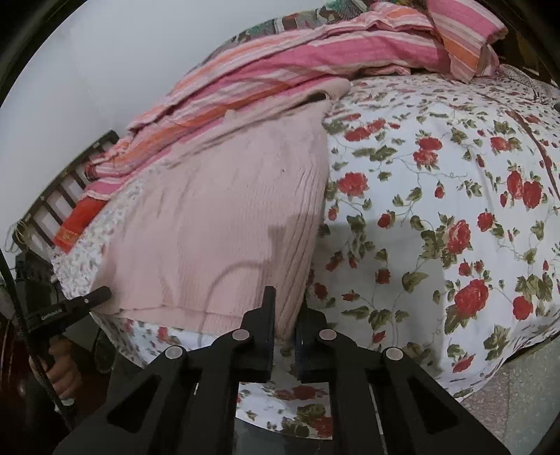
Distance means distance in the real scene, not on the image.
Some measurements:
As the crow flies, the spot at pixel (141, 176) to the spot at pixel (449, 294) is 31.8 inches.
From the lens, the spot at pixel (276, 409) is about 4.8 inches away.
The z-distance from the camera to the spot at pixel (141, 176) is 23.6 inches.
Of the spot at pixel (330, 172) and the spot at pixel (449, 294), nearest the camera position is the spot at pixel (449, 294).
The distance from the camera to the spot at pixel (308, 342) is 3.0 inches.
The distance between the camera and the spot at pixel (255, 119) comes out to 11.6 inches.
